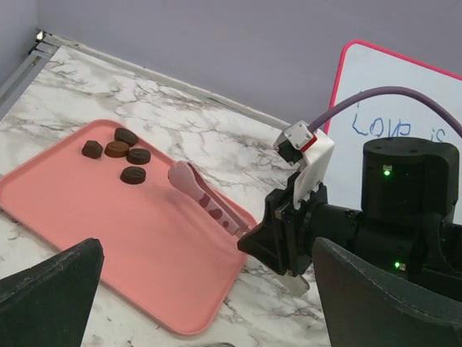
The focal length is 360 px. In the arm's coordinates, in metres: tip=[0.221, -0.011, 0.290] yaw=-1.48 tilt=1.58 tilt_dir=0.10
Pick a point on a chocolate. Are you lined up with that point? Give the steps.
Chocolate: pixel (132, 176)
Going straight down, the gripper lands: below the picture
Offset right in the picture ≈ -0.025 m
Offset up in the picture ≈ 0.272 m
Picture right, in the arm's axes = (cos(yaw), sin(yaw)) = (cos(-1.48), sin(-1.48)) = (0.091, -0.996)
Picture up, in the arm's axes = (-sin(yaw), cos(yaw)) = (0.996, 0.091)
Move = offset right × picture right + offset up × picture up = -0.025 × (0.091, -0.996) + 0.272 × (0.996, 0.091) = (0.269, 0.050) m
Goal = tip + move = (0.221, -0.011) + (0.269, 0.050) = (0.490, 0.039) m
Distance to move = √(0.269² + 0.050²) = 0.274 m
Lined up (within 0.02 m)? 0.274 ≥ 0.02, so no
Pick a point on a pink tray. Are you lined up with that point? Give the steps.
Pink tray: pixel (175, 260)
Going straight down, the gripper lands: below the picture
Offset right in the picture ≈ 0.052 m
Offset up in the picture ≈ 0.162 m
Picture right, in the arm's axes = (cos(yaw), sin(yaw)) = (cos(-1.48), sin(-1.48)) = (0.091, -0.996)
Picture up, in the arm's axes = (-sin(yaw), cos(yaw)) = (0.996, 0.091)
Move = offset right × picture right + offset up × picture up = 0.052 × (0.091, -0.996) + 0.162 × (0.996, 0.091) = (0.166, -0.037) m
Goal = tip + move = (0.221, -0.011) + (0.166, -0.037) = (0.387, -0.048) m
Distance to move = √(0.166² + (-0.037)²) = 0.170 m
Lined up (within 0.02 m)? 0.170 ≥ 0.02, so no
